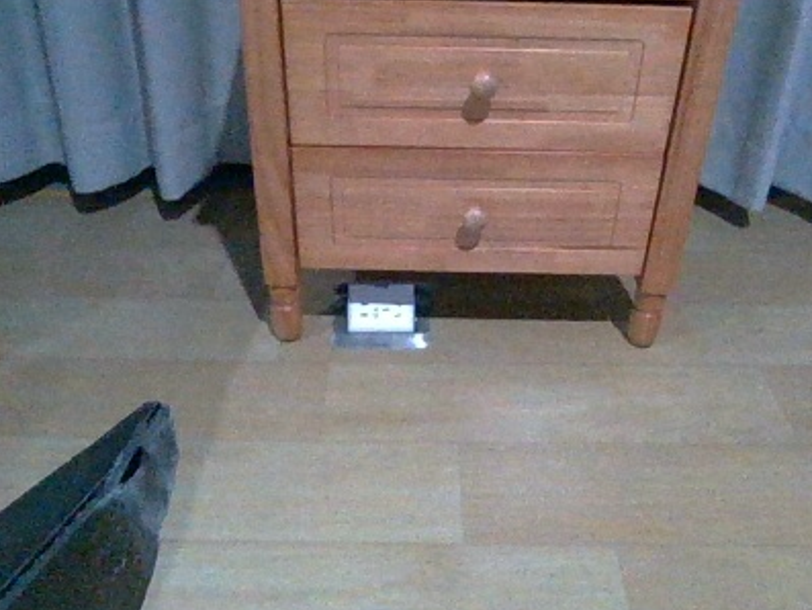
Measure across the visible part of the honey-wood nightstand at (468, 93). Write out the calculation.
Actual size ≈ 43.1 cm
Edge pixels: (249, 90), (717, 98)
Apparent size = √((717 - 249)² + (98 - 90)²) = 468 px
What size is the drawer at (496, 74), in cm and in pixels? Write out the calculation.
Actual size ≈ 36.0 cm
Edge pixels: (287, 70), (678, 79)
Apparent size = √((678 - 287)² + (79 - 70)²) = 391 px
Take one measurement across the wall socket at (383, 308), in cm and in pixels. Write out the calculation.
Actual size ≈ 7.5 cm
Edge pixels: (348, 308), (414, 308)
Apparent size = 414 - 348 = 66 px
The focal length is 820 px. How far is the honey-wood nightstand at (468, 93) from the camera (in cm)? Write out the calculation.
Depth = focal length × actual size / apparent size = 820 × 43.1 / 468 = 75.5 cm
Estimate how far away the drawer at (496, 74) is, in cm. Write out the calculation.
Depth = focal length × actual size / apparent size = 820 × 36.0 / 391 = 75.5 cm
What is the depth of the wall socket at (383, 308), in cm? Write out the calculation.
Depth = focal length × actual size / apparent size = 820 × 7.5 / 66 = 93.2 cm
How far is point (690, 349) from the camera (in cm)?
95.4
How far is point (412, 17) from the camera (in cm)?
72.4
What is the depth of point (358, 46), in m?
0.74
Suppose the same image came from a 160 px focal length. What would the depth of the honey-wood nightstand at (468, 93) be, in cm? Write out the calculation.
Depth = focal length × actual size / apparent size = 160 × 43.1 / 468 = 14.7 cm
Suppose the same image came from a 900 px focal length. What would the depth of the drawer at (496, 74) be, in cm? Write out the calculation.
Depth = focal length × actual size / apparent size = 900 × 36.0 / 391 = 82.9 cm
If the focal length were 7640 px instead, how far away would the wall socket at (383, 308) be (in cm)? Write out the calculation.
Depth = focal length × actual size / apparent size = 7640 × 7.5 / 66 = 868.2 cm
